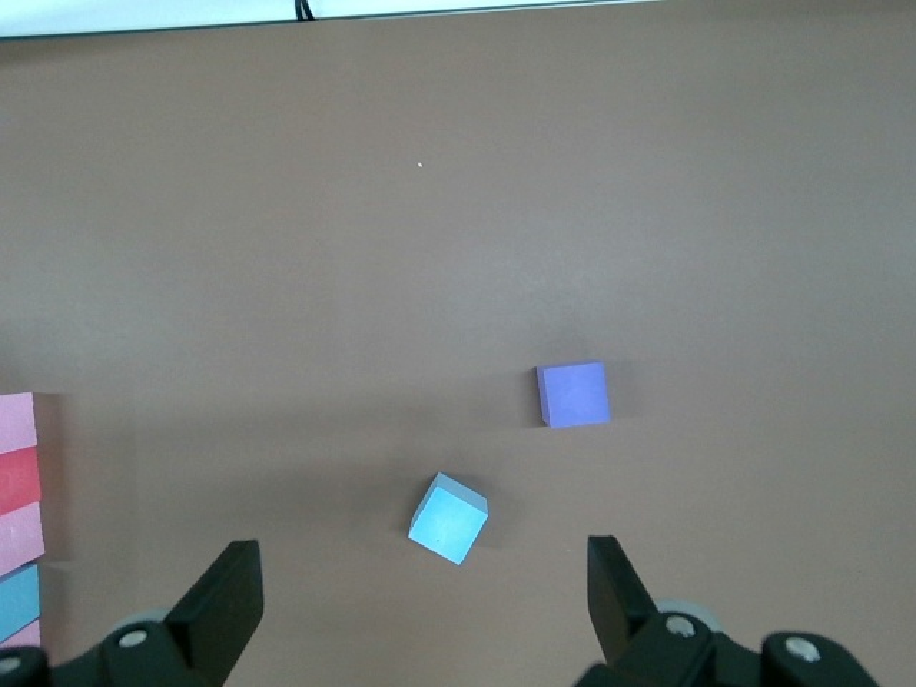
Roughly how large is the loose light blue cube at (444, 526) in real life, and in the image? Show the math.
Actual span ≈ 7.1 cm
Endpoints: (432, 550), (467, 487)
Span in pixels = √((467 - 432)² + (550 - 487)²) = 72 px
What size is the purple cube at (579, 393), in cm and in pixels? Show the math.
Actual span ≈ 6.6 cm
Endpoints: (540, 398), (606, 391)
Span in pixels = √((606 - 540)² + (398 - 391)²) = 66 px
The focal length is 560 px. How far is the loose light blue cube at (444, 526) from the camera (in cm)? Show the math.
Distance from the camera = focal length × actual span / span in pixels = 560 × 7.1 / 72 = 55.2 cm
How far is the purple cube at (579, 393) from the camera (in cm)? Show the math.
Distance from the camera = focal length × actual span / span in pixels = 560 × 6.6 / 66 = 56.0 cm
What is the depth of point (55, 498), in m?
0.609
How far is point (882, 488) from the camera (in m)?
0.605
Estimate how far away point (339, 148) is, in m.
0.600
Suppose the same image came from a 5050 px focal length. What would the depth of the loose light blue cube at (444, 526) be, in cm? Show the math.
Distance from the camera = focal length × actual span / span in pixels = 5050 × 7.1 / 72 = 498.0 cm
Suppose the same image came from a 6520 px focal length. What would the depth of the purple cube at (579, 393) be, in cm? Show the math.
Distance from the camera = focal length × actual span / span in pixels = 6520 × 6.6 / 66 = 652.0 cm
